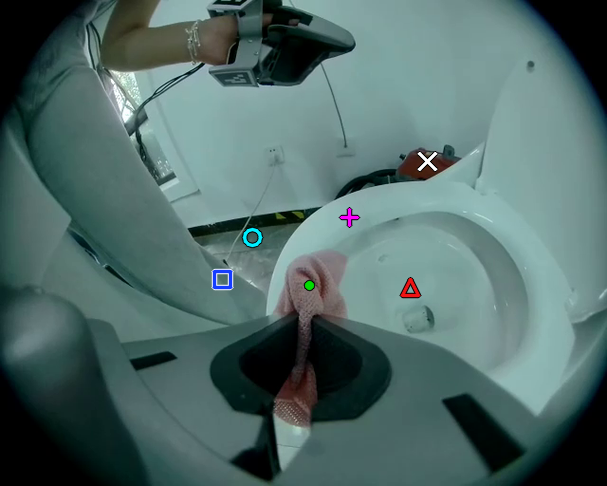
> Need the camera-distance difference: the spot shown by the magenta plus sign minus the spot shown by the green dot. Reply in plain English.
Approximately 0.085 meters.
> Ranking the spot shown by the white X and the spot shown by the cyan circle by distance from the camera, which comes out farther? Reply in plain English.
The spot shown by the cyan circle sits farther back.
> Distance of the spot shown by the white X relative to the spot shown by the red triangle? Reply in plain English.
Around 0.434 meters.
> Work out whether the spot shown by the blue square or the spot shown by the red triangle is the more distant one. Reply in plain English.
That would be the spot shown by the blue square.
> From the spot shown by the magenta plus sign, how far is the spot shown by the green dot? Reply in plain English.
That's roughly 0.122 meters.
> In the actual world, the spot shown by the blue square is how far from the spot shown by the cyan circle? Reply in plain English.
approx 0.586 meters
